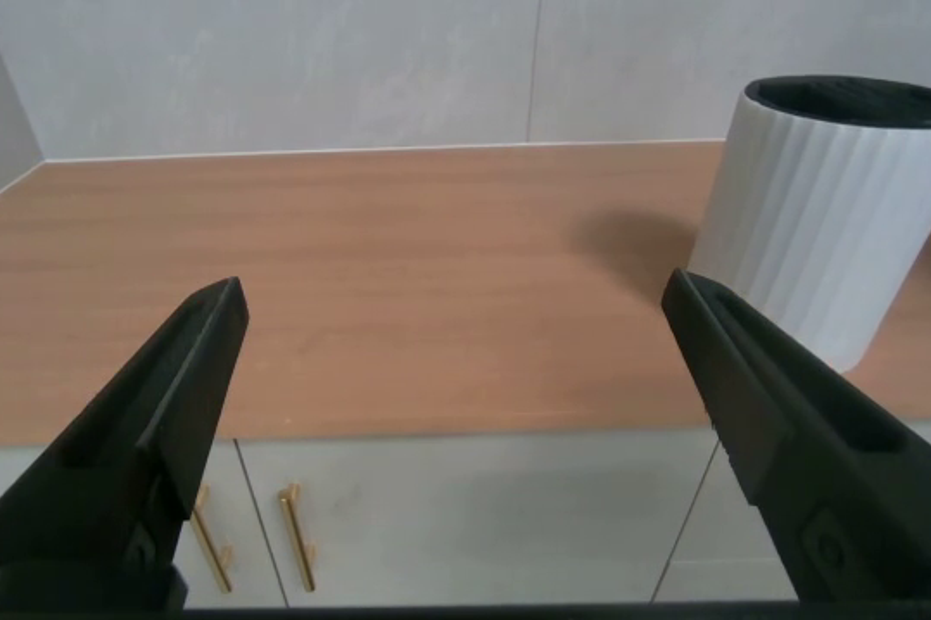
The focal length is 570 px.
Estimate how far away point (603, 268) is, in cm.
58.5
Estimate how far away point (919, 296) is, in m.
0.542
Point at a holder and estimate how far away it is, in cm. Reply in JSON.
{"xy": [835, 208], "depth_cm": 37.4}
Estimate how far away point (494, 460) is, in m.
0.452
